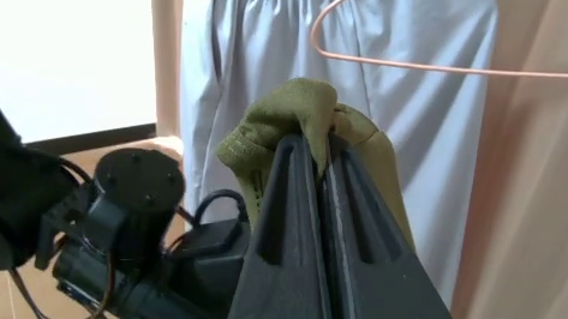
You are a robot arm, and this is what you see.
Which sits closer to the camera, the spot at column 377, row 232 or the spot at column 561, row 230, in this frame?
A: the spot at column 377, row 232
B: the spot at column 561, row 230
A
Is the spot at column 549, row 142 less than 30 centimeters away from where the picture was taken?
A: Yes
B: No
B
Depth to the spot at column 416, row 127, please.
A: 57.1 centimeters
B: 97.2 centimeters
A
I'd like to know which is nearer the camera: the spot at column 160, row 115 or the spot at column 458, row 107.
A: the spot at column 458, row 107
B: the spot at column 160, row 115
A
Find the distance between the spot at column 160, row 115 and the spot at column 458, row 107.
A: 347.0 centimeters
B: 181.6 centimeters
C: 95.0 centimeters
B
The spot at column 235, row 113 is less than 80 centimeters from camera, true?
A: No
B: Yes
B
